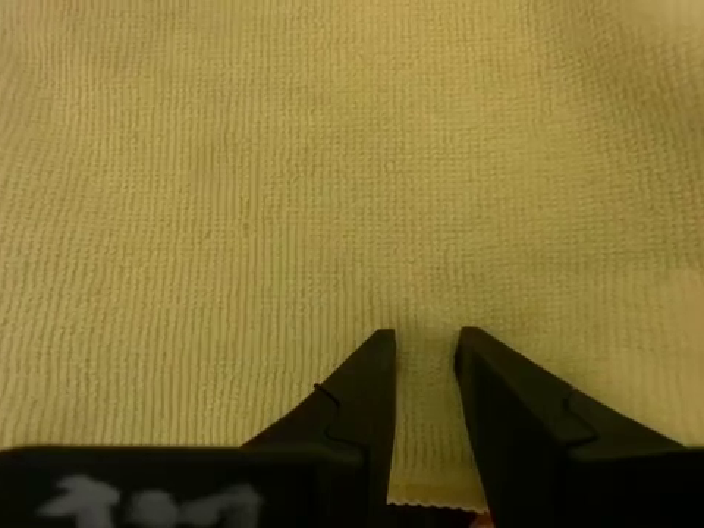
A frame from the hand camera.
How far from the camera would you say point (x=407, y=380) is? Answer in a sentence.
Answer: Measured from the camera, point (x=407, y=380) is 10.8 centimeters away.
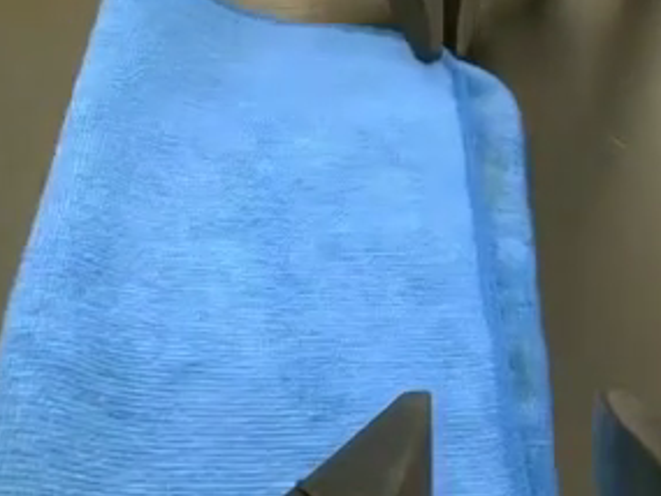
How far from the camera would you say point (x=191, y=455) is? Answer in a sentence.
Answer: Measured from the camera, point (x=191, y=455) is 18.5 centimeters away.
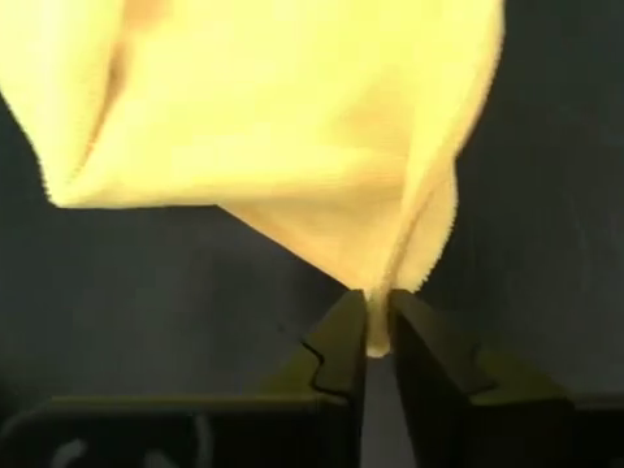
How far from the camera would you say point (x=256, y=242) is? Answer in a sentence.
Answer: Measured from the camera, point (x=256, y=242) is 15.5 centimeters away.
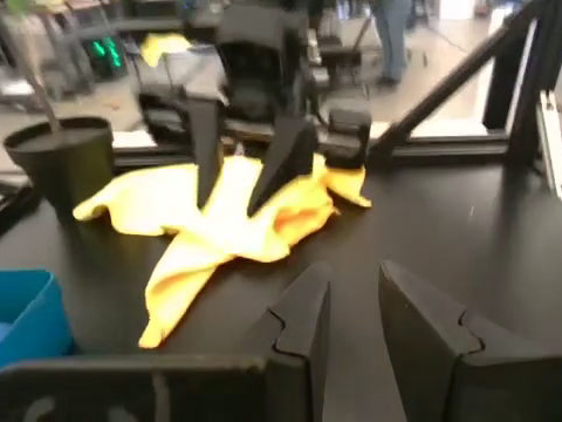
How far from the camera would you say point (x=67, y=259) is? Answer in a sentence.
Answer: Measured from the camera, point (x=67, y=259) is 45.1 centimeters away.
